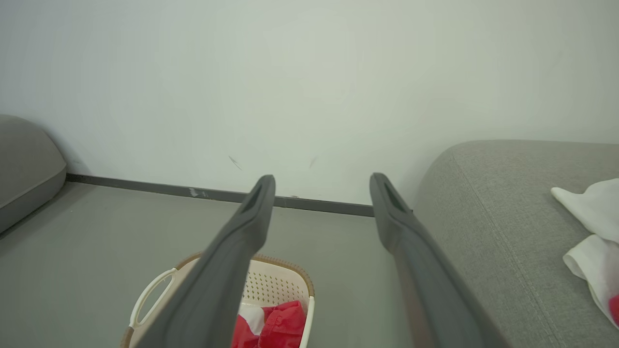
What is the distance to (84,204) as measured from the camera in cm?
87.2

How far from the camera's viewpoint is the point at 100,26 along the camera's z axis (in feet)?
1.936

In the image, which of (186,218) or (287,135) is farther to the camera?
(186,218)

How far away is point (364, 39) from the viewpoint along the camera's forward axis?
486 mm

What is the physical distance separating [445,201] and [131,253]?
82.6 cm

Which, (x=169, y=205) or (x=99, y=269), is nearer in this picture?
(x=99, y=269)

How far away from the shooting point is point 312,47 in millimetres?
516

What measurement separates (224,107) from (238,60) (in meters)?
0.135

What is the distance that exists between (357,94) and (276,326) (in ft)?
1.658

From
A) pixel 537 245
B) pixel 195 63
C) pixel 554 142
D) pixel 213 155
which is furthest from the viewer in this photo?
pixel 213 155

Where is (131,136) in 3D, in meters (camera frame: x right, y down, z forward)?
(-0.600, -0.118, 0.784)

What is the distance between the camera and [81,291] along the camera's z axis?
1.915 ft

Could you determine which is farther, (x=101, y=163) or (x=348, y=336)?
(x=101, y=163)

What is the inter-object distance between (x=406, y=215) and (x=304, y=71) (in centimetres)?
53.2

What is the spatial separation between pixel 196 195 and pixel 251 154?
32.1 cm

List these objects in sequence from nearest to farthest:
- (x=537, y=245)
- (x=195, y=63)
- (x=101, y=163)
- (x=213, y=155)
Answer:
1. (x=537, y=245)
2. (x=195, y=63)
3. (x=213, y=155)
4. (x=101, y=163)

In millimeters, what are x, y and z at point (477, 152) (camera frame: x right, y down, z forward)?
(298, -35, 424)

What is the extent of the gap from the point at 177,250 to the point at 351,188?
1.783 feet

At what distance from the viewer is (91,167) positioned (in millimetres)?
929

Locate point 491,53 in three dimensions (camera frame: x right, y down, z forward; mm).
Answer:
(348, -228, 451)

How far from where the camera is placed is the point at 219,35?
54.3 centimetres

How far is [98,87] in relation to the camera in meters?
0.700

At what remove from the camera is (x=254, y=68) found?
0.571 metres
